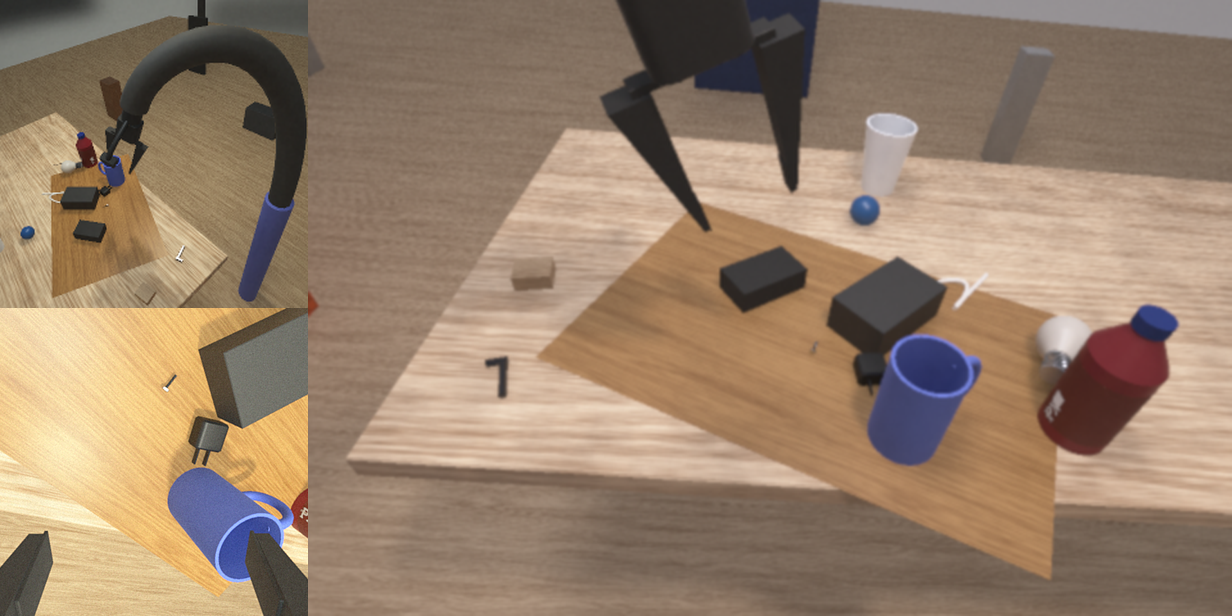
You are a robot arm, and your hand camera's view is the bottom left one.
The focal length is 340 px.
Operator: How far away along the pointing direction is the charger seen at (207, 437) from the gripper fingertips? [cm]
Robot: Approximately 21.6 cm.
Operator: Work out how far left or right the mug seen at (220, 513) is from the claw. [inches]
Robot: Right by 2.4 in.
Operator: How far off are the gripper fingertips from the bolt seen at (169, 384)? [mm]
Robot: Approximately 227 mm.
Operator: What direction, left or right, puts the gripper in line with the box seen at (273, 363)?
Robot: Right.
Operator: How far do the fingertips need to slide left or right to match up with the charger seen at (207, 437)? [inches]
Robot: Right by 2.2 in.
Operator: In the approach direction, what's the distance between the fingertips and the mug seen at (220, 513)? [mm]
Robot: Approximately 149 mm.
